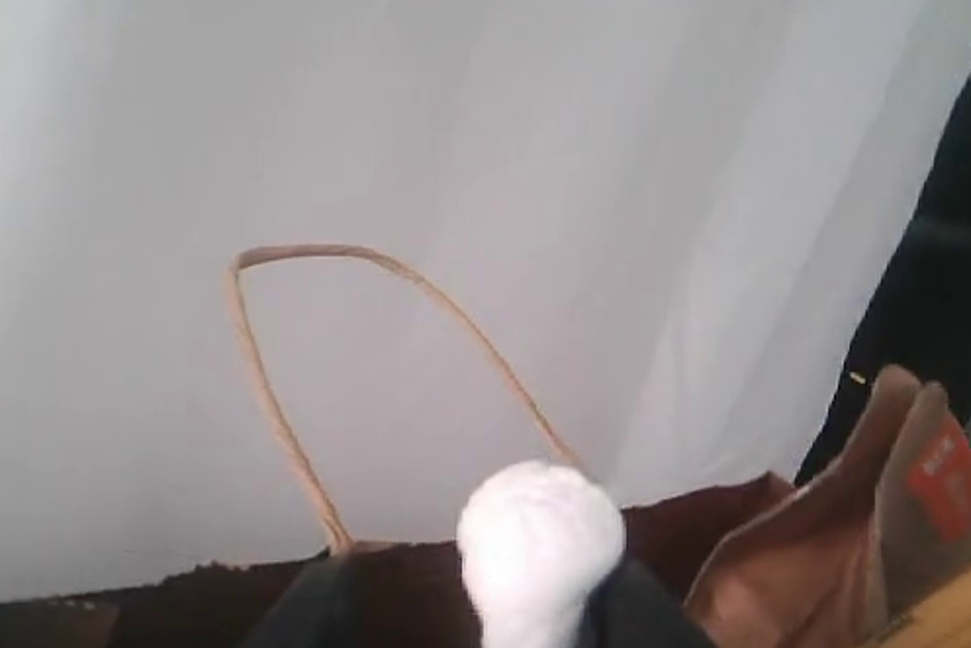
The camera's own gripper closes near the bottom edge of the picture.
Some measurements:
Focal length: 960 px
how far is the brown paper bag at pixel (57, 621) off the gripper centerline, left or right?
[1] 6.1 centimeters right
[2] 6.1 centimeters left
2
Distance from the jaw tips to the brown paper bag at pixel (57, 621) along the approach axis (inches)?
0.8 inches
